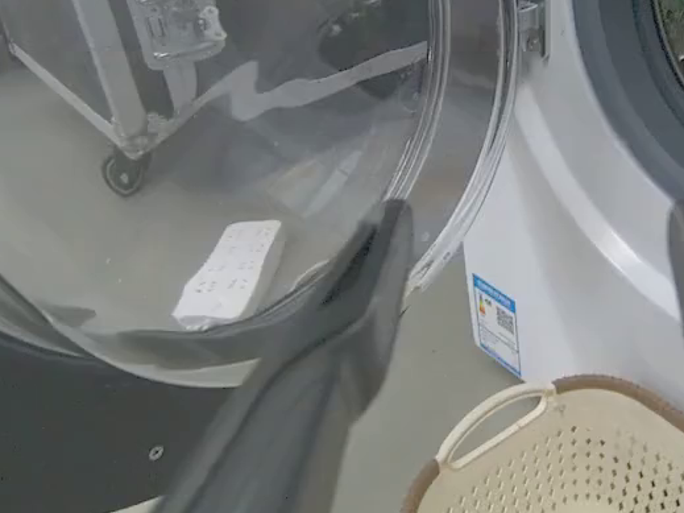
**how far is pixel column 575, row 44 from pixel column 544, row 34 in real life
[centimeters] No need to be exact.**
around 3 centimetres

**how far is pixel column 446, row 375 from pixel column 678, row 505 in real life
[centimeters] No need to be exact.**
around 32 centimetres

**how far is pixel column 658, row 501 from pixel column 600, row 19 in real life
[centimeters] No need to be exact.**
around 41 centimetres

